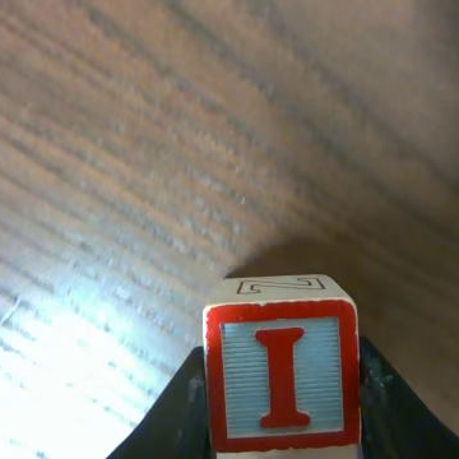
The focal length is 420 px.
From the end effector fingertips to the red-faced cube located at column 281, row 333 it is 2.4 centimetres.
